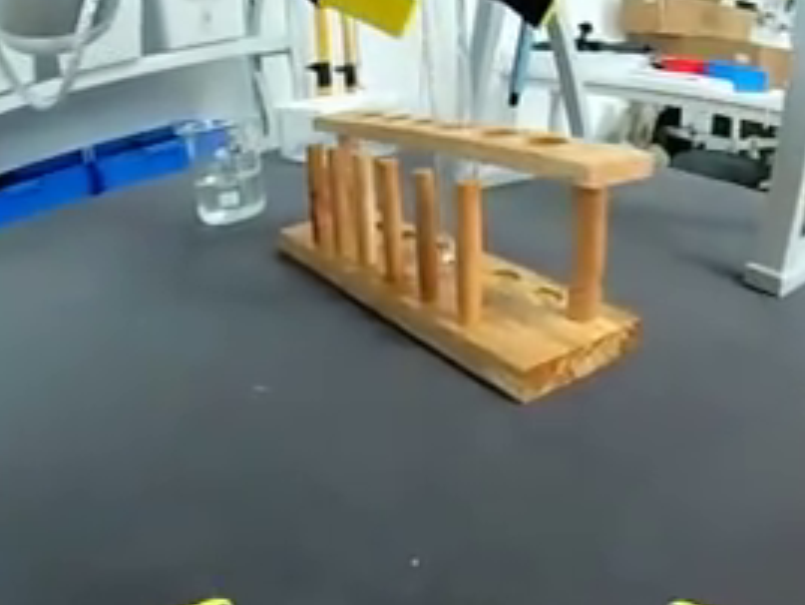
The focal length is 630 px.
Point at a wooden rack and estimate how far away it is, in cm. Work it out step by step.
Pixel: (531, 333)
Endpoints: (451, 358), (479, 126)
Size in pixels = sqrt((479 - 451)**2 + (358 - 126)**2) = 234 px
Physical size ~ 10.0 cm
Distance from the camera = focal length * physical size / size in pixels = 630 * 10.0 / 234 = 26.9 cm
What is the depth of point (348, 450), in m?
0.21
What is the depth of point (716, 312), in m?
0.29
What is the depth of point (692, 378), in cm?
24.1
